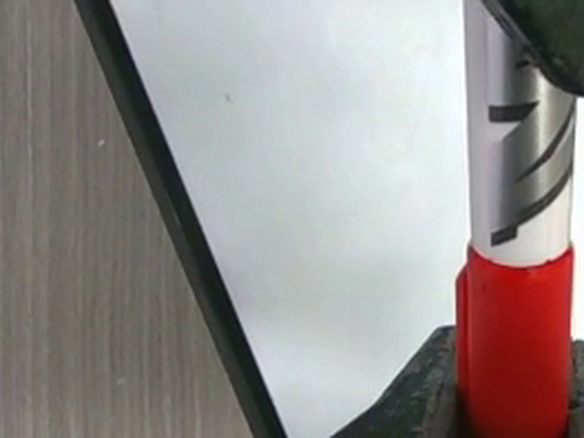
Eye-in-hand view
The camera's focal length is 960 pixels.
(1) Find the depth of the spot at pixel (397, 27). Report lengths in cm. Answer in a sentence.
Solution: In this image, the depth of the spot at pixel (397, 27) is roughly 25.9 cm.
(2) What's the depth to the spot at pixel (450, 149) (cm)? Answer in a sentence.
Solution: The depth of the spot at pixel (450, 149) is 26.1 cm.
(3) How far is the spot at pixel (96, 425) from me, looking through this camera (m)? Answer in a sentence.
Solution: The depth of the spot at pixel (96, 425) is 0.417 m.
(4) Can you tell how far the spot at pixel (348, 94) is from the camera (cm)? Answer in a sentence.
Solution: In camera coordinates, the spot at pixel (348, 94) has a depth of 24.4 cm.
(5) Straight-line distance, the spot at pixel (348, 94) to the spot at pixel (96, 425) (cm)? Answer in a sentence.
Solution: In the real scene, the spot at pixel (348, 94) and the spot at pixel (96, 425) are separated by 22.8 cm, point to point.
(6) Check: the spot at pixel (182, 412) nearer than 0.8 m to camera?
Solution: Yes.
